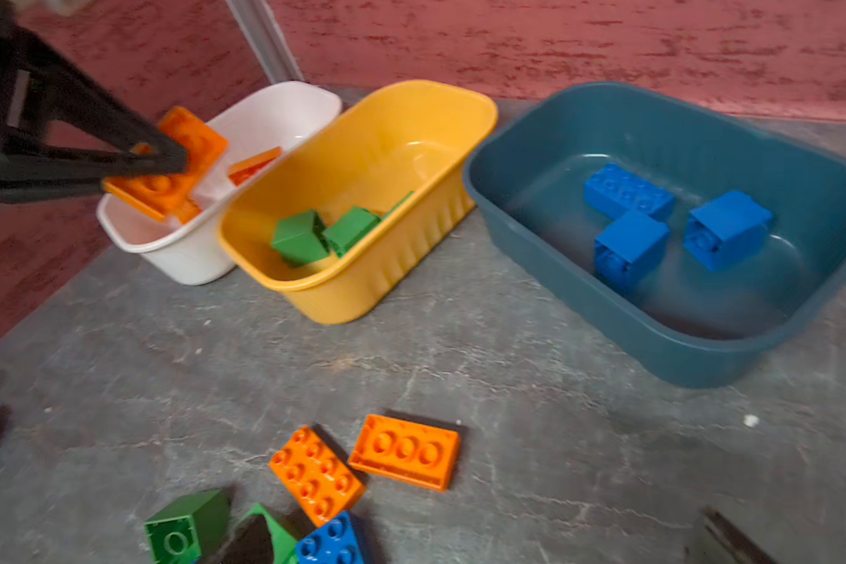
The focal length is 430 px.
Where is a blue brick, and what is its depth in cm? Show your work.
Pixel: (617, 193)
Edge pixels: (589, 178), (666, 218)
Size in the image = sqrt((666 - 589)^2 + (218 - 178)^2) = 87 px
Actual size: about 6.7 cm
Depth = focal length * actual size / size in the image = 430 * 6.7 / 87 = 33.1 cm
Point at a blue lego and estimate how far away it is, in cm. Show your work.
Pixel: (727, 224)
Edge pixels: (713, 200), (743, 259)
Size in the image = sqrt((743 - 713)^2 + (259 - 200)^2) = 66 px
Actual size: about 4.3 cm
Depth = focal length * actual size / size in the image = 430 * 4.3 / 66 = 28.0 cm
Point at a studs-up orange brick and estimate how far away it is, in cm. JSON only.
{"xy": [319, 479], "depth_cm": 26.7}
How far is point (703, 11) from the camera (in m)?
0.376
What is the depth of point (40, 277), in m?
0.503
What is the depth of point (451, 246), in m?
0.376
